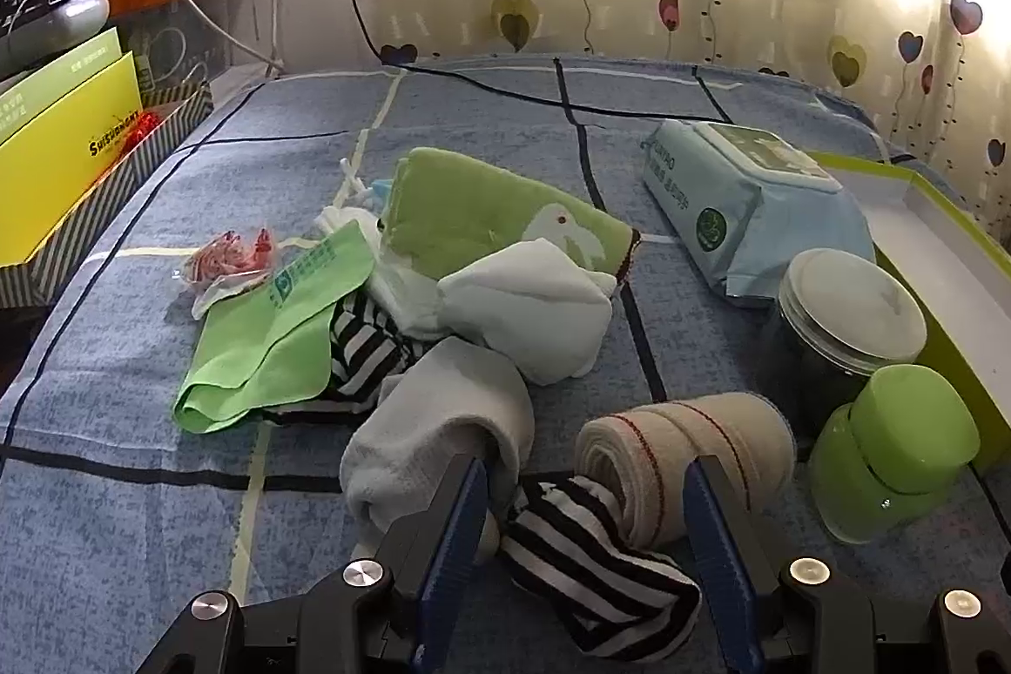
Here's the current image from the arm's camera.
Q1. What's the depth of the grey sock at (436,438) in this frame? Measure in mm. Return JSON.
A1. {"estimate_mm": 148}

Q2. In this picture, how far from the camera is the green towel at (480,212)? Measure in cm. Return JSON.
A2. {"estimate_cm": 22.5}

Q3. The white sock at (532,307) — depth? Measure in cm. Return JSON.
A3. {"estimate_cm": 19.2}

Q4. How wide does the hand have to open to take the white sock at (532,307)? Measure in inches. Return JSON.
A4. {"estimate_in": 2.3}

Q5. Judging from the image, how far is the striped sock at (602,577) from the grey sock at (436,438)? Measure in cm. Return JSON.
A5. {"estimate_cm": 6.1}

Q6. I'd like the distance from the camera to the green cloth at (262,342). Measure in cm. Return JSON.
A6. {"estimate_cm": 21.5}

